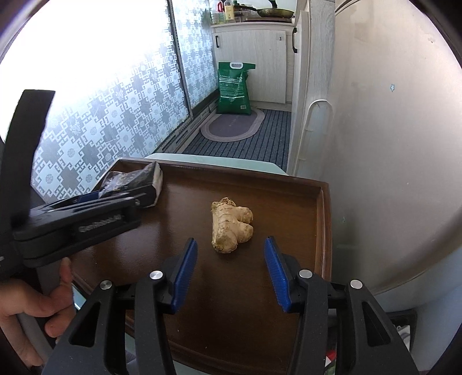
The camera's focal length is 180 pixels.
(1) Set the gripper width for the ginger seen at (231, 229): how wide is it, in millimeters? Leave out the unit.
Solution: 30
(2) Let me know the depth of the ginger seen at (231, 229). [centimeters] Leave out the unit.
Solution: 13.1
